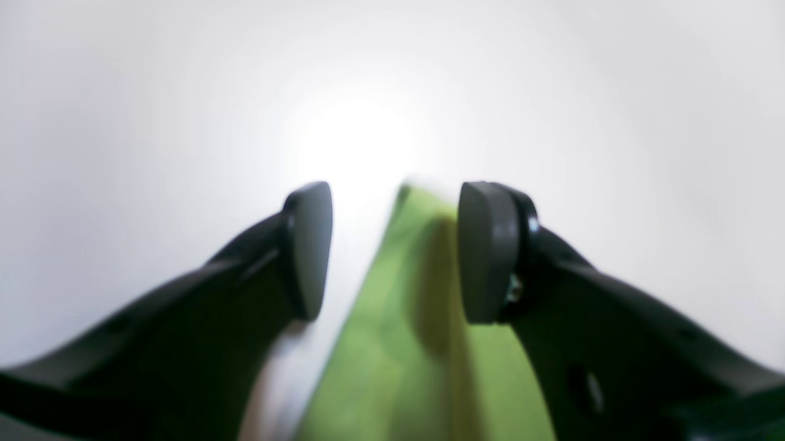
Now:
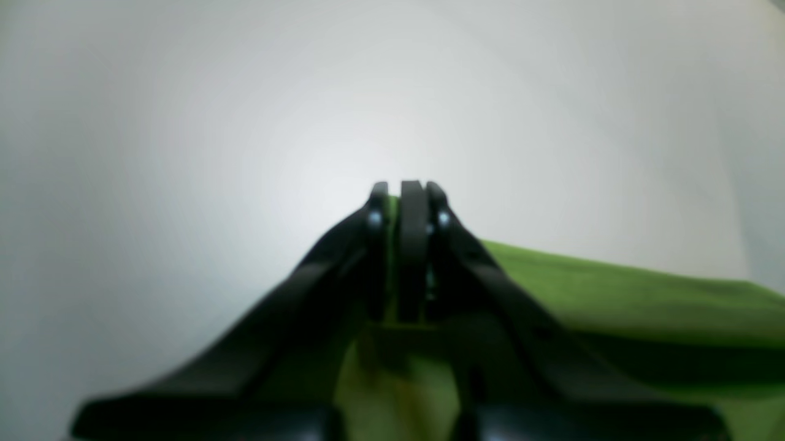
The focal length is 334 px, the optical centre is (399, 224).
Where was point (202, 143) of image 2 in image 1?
[208, 163]
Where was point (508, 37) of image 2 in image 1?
[620, 71]
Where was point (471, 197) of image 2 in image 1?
hidden
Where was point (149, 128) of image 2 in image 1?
[134, 126]
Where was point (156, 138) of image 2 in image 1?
[144, 144]
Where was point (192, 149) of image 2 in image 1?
[194, 170]
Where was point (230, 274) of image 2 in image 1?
hidden
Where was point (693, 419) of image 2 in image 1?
on the gripper
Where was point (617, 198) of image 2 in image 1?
[701, 315]
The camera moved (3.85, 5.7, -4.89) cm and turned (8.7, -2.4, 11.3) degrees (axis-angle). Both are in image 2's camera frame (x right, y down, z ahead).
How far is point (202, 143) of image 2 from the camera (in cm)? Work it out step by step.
Match in image 1: (208, 163)
Lens distortion: small
Corrected for the turn = (208, 163) rotated by (-8.7, 2.4, -11.3) degrees = (224, 251)
Disparity in y = 251 - 143 = 108 px
Pixels from centre = 251 - 224 = 27 px
Depth = (focal length * move down - pixels from centre * move ahead) / disparity = (334 * 5.7 - 27 * (-4.89)) / 108 = (1903.8 - (-132.03)) / 108 = 2035.83 / 108 = 18.9 cm
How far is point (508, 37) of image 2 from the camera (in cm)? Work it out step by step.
Match in image 1: (620, 71)
Lens distortion: small
Corrected for the turn = (620, 71) rotated by (-8.7, 2.4, -11.3) degrees = (597, 86)
Disparity in x = 597 - 508 = 89 px
Pixels from centre = 597 - 399 = 198 px
Depth = (focal length * move right - pixels from centre * move ahead) / disparity = (334 * 3.85 - 198 * (-4.89)) / 89 = (1285.9 - (-968.22)) / 89 = 2254.12 / 89 = 25.3 cm
